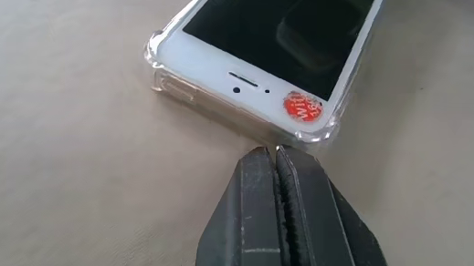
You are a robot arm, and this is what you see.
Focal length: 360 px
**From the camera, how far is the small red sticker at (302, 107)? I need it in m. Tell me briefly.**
The small red sticker at (302, 107) appears at a camera distance of 0.107 metres.

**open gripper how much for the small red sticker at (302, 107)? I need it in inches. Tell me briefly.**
In reality, the small red sticker at (302, 107) is 0.5 inches wide.

